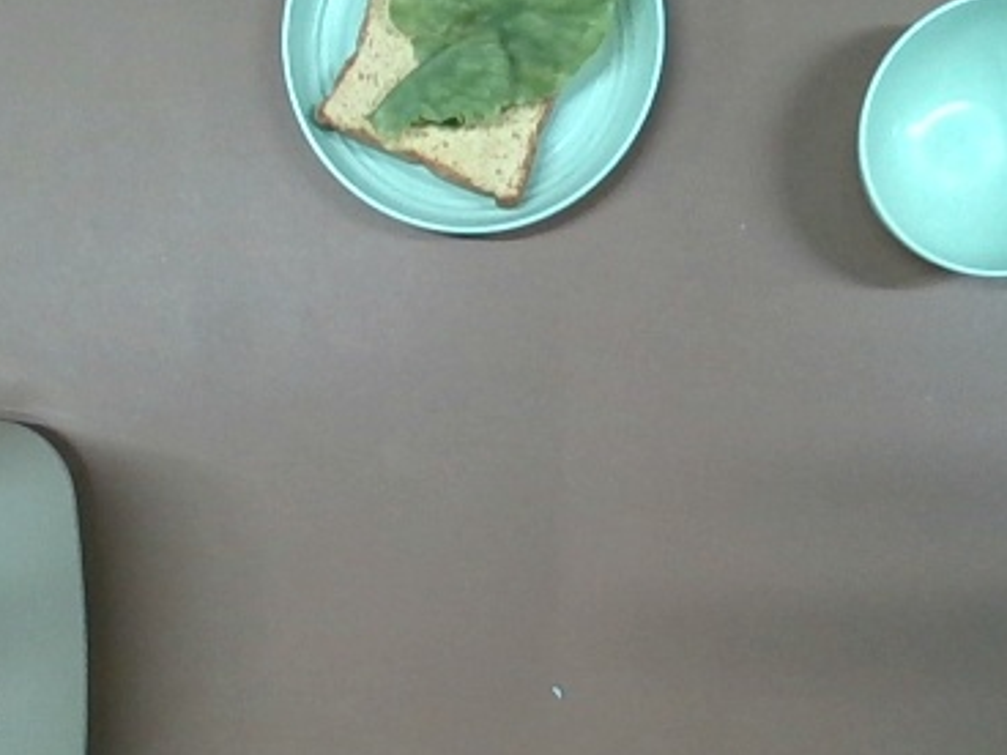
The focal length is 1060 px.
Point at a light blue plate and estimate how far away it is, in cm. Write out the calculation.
Pixel: (603, 110)
Opposite edges: (283, 36), (663, 36)
Size in pixels = 663 - 283 = 380 px
Actual size ≈ 19.9 cm
Depth = focal length · actual size / size in pixels = 1060 · 19.9 / 380 = 55.5 cm
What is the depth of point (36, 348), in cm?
60.5
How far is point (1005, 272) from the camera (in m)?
0.518
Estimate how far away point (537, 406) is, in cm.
58.6
